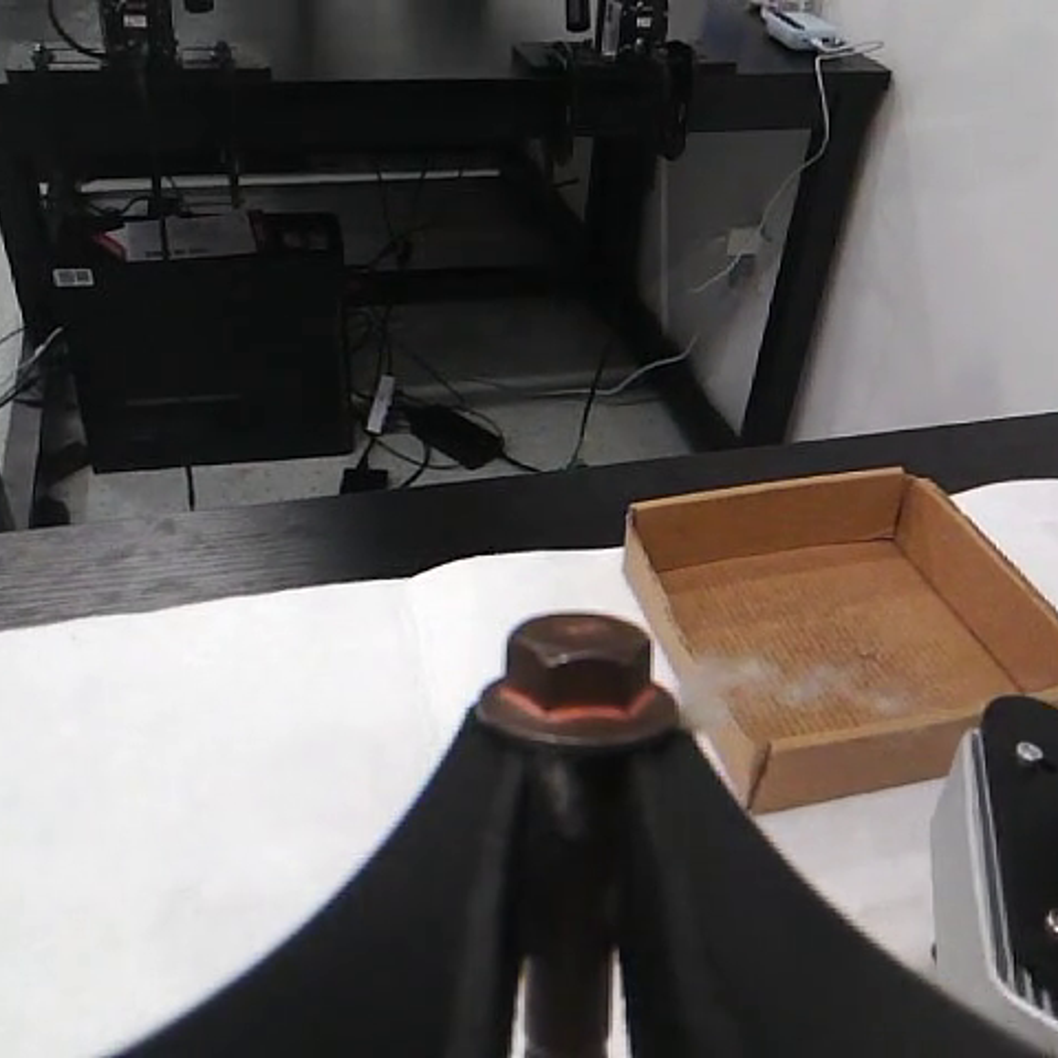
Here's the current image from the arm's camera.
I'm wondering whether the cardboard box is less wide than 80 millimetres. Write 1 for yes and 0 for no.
0
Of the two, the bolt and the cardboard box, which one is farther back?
the cardboard box
